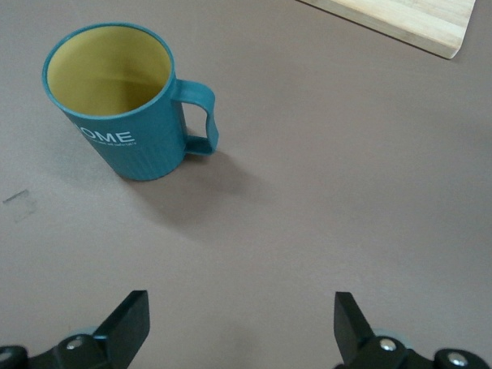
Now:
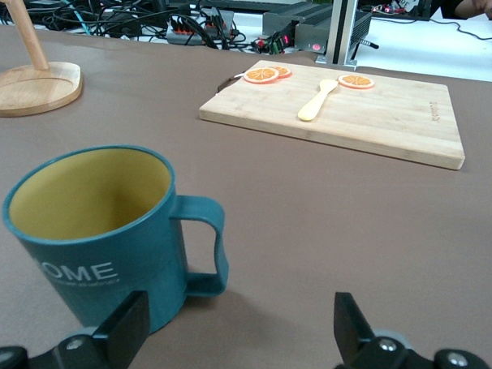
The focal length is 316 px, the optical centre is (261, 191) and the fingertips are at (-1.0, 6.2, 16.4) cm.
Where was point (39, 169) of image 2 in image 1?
[61, 42]
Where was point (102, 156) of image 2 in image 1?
[111, 32]
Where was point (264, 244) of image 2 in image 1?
[251, 116]
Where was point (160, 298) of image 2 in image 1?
[166, 155]
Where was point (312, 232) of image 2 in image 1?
[295, 109]
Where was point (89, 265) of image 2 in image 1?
[114, 133]
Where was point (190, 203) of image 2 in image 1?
[187, 88]
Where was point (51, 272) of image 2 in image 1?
[87, 133]
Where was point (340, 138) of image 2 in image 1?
[345, 8]
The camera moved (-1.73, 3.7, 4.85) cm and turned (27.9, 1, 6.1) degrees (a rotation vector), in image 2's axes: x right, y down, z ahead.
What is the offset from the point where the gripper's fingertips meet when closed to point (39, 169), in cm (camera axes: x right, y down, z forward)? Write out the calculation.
Match in image 1: (61, 42)
Lens distortion: small
With the camera's turn undone = (61, 42) rotated by (-27.9, -1, -6.1) degrees = (64, 225)
Shift in y = 225 - 169 = 56 px
Pixels from centre = 225 - 191 = 34 px
Depth = (focal length · move down - pixels from centre · move ahead) / shift = (316 · 3.7 - 34 · 4.85) / 56 = (1169.2 - 164.9) / 56 = 1004.3 / 56 = 17.9 cm
Right of the camera = (x - centre x) · depth / focal length = (39 - 261) · 17.9 / 316 = -12.6 cm
Down from the camera = (y - centre y) · depth / focal length = (169 - 191) · 17.9 / 316 = -1.2 cm
From the fingertips = (right, down, depth) - fingertips = (-12.6, -1.2, 17.9) - (-1.0, 6.2, 16.4) = (-11.6, -7.4, 1.5) cm
Is that point where the fingertips would close? no
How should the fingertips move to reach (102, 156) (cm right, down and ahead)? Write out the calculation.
Match in image 1: (111, 32)
Lens distortion: small
With the camera's turn undone = (111, 32) rotated by (-27.9, -1, -6.1) degrees = (112, 212)
Shift in y = 212 - 156 = 56 px
Pixels from centre = 212 - 191 = 21 px
Depth = (focal length · move down - pixels from centre · move ahead) / shift = (316 · 3.7 - 21 · 4.85) / 56 = (1169.2 - 101.85) / 56 = 1067.35 / 56 = 19.1 cm
Right of the camera = (x - centre x) · depth / focal length = (102 - 261) · 19.1 / 316 = -9.6 cm
Down from the camera = (y - centre y) · depth / focal length = (156 - 191) · 19.1 / 316 = -2.1 cm
From the fingertips = (right, down, depth) - fingertips = (-9.6, -2.1, 19.1) - (-1.0, 6.2, 16.4) = (-8.6, -8.3, 2.7) cm
Is that point where the fingertips would close? no
